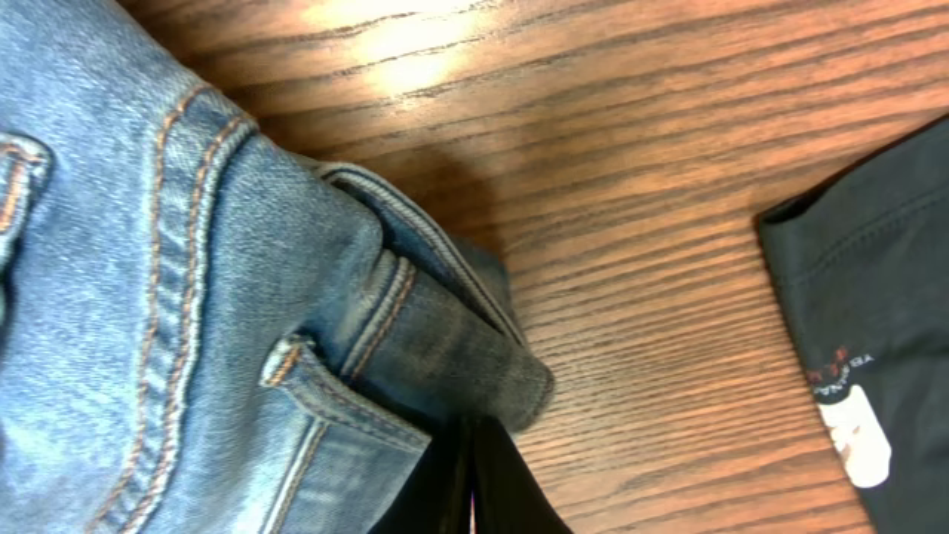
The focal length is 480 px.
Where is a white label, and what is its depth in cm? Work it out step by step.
Position in the image: (862, 444)
Edges: (837, 448), (881, 427)
Span in pixels = √((881 - 837)² + (448 - 427)²) = 49 px
Actual span ≈ 1.4 cm
Depth = focal length × actual span / span in pixels = 480 × 1.4 / 49 = 13.7 cm
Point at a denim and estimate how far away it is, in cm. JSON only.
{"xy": [209, 232], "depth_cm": 8.9}
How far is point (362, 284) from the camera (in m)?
0.099
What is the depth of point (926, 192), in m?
0.124
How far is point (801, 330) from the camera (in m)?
0.137
